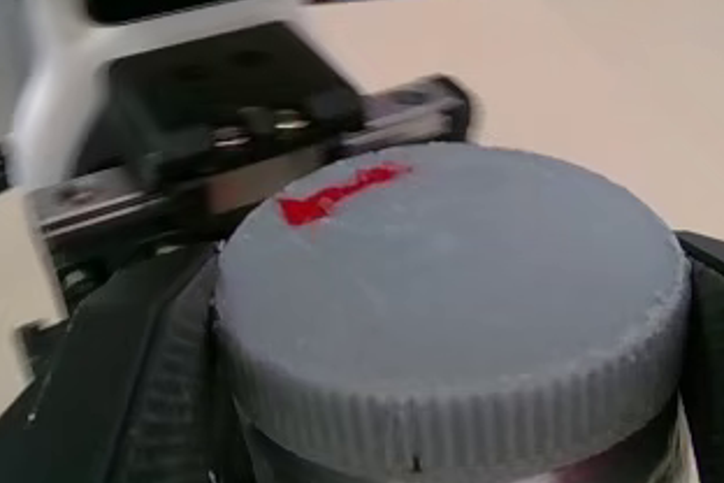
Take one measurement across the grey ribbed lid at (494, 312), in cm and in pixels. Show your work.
True span ≈ 4.4 cm
Edge pixels: (219, 312), (685, 312)
Span in pixels = 685 − 219 = 466 px
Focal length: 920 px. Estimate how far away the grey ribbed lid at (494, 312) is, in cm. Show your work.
Depth = focal length × true span / span in pixels = 920 × 4.4 / 466 = 8.7 cm
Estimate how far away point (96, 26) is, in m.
0.139
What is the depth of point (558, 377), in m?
0.077
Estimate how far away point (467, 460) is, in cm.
7.9
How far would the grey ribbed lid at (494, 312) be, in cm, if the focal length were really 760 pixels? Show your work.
Depth = focal length × true span / span in pixels = 760 × 4.4 / 466 = 7.2 cm
